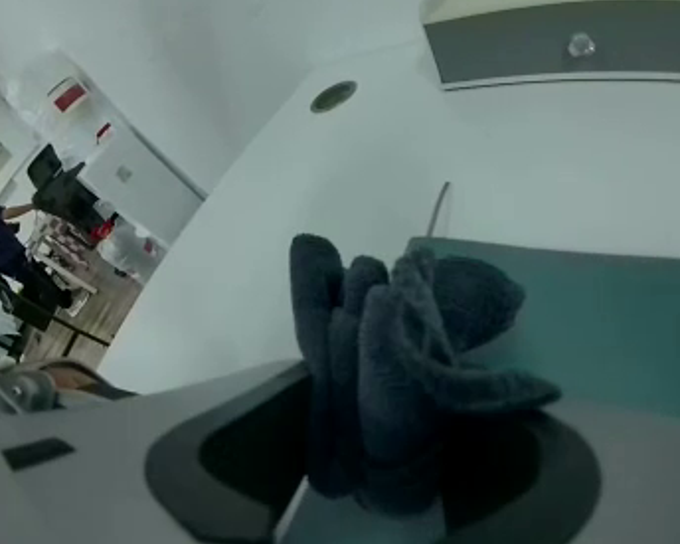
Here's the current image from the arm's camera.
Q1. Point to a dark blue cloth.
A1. [402, 335]

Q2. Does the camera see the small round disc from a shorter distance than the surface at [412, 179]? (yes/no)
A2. no

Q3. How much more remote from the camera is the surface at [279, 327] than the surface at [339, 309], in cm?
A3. 8.7 cm

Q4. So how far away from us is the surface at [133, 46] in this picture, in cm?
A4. 54.4 cm

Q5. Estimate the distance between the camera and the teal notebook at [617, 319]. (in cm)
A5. 8.8 cm

